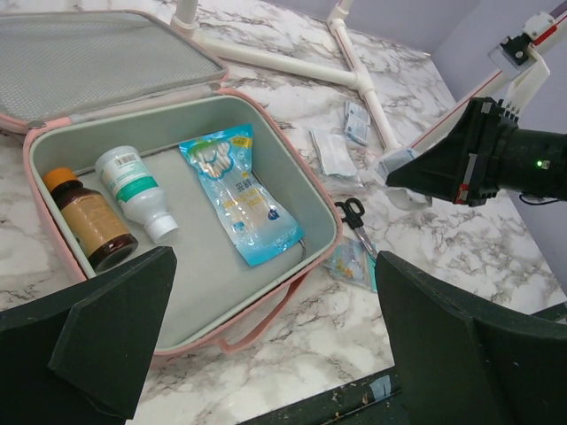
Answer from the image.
Query: The spot occupied by the white bottle near (135, 191) is where the brown bottle near (89, 220) needs to end up; what move in the camera's left/right, up/down and forward/back directions gets it there? [inches]
Result: right: 1.1, up: 1.1, forward: 1.3
Query: Left or right in the image: which way should the blue packet be moved to line up with the gripper?
Result: right
